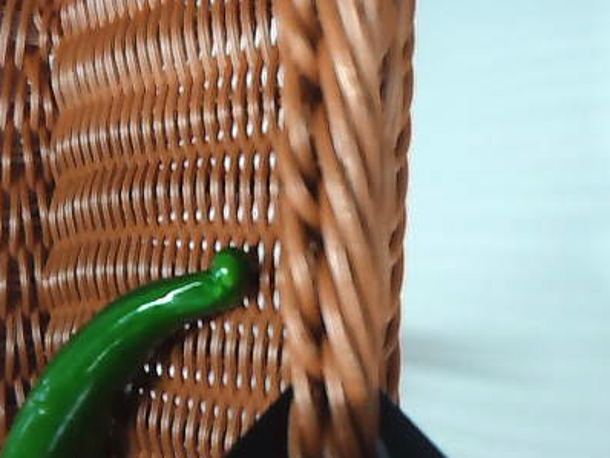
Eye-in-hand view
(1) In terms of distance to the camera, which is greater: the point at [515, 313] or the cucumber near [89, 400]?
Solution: the point at [515, 313]
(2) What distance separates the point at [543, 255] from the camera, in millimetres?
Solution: 274 millimetres
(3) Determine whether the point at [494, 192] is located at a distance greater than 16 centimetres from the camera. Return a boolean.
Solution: true
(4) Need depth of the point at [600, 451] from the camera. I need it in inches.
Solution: 9.5 inches
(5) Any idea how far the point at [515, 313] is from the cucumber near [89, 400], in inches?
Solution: 6.5 inches
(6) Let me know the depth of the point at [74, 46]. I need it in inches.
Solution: 9.4 inches
